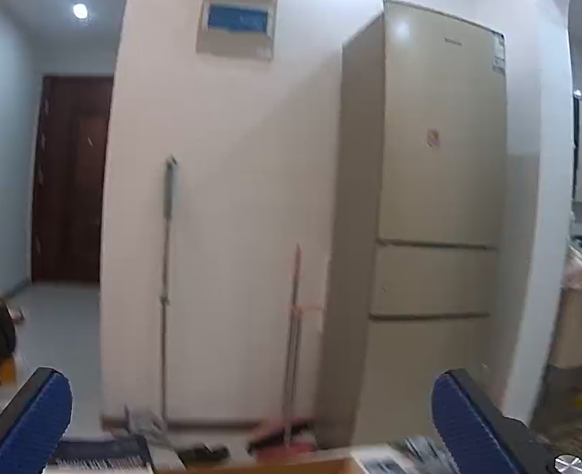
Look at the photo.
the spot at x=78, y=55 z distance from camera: 148.2 in
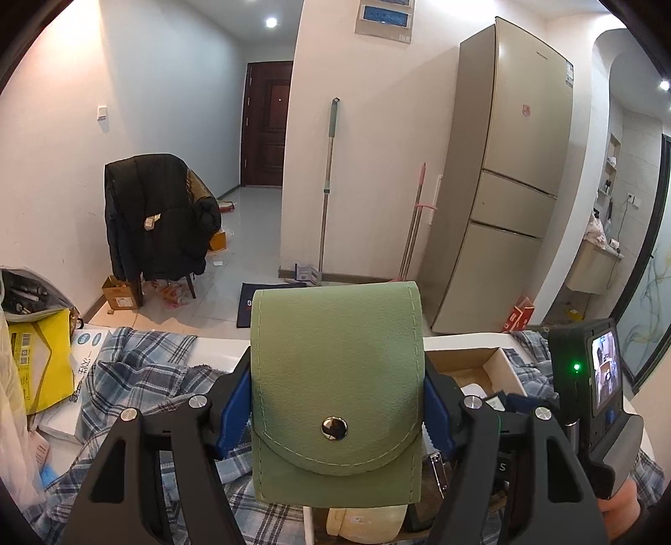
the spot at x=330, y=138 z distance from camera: 49.7 in
